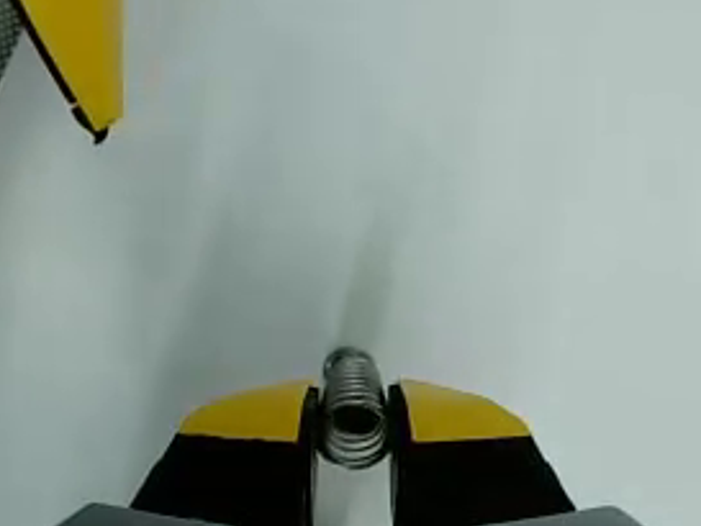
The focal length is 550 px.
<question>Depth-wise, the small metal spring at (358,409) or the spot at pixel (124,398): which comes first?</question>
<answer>The small metal spring at (358,409)</answer>
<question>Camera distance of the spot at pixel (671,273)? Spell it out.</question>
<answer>One hundred eighty-seven millimetres</answer>
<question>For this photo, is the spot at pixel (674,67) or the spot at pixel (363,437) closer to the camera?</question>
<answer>The spot at pixel (363,437)</answer>
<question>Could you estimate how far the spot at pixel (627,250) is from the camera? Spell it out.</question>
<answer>One hundred eighty-six millimetres</answer>
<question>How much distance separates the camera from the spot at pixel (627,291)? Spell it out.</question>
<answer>One hundred eighty-five millimetres</answer>
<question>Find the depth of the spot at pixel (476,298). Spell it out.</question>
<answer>One hundred eighty-two millimetres</answer>
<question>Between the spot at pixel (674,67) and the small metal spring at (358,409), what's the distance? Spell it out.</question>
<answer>One hundred ninety-two millimetres</answer>
